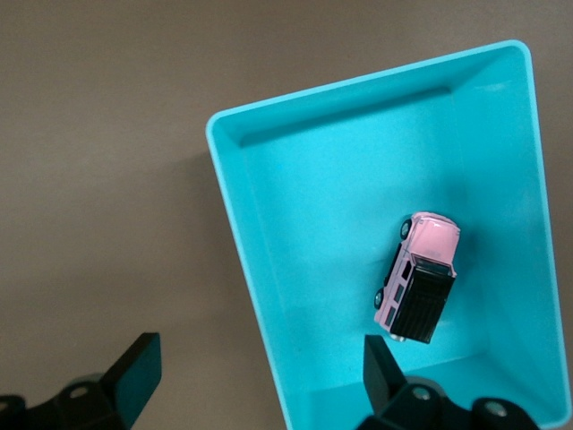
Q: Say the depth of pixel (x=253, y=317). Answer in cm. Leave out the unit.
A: 38.5
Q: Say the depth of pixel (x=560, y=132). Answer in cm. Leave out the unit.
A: 35.8
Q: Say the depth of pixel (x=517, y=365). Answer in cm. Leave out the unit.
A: 34.1
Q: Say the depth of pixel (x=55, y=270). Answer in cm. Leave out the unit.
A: 37.5
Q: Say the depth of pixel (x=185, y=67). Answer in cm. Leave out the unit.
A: 34.6
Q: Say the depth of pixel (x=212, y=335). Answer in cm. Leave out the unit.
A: 38.7
